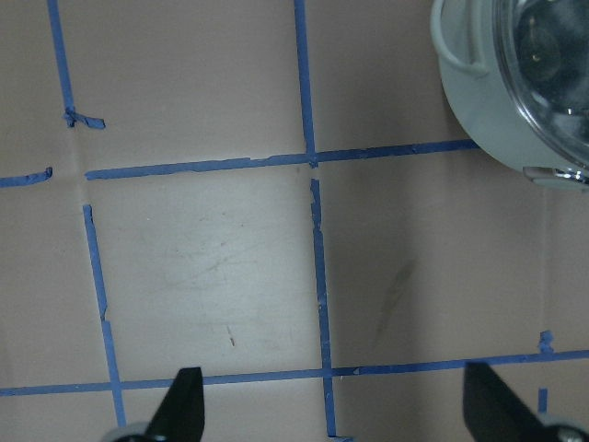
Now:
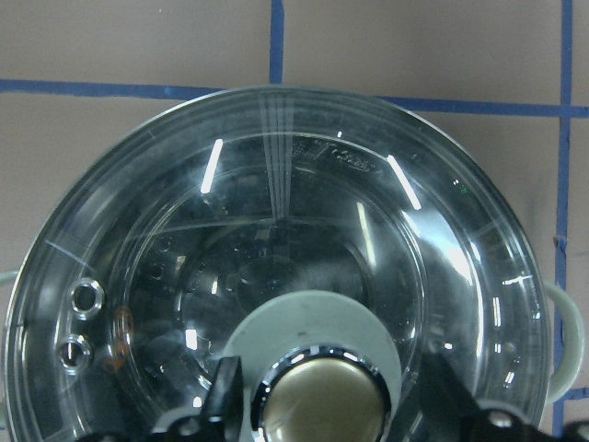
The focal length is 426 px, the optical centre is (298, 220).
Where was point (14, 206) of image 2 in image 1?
out of view
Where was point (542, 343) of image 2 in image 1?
out of view
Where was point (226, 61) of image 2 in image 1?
out of view
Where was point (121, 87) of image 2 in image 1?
out of view
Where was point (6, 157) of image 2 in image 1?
out of view
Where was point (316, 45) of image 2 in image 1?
out of view
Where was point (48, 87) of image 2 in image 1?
out of view
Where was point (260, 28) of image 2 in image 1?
out of view
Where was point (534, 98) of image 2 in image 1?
out of view
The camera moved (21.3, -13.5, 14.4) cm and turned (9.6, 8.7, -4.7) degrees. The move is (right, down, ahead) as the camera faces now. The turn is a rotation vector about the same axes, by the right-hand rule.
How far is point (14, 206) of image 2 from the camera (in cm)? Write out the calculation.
Same point in image 1: out of view, so can't triangulate
Estimated depth ≈ 30.0 cm
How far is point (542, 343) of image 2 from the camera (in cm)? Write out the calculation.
Same point in image 1: out of view, so can't triangulate
Estimated depth ≈ 19.8 cm
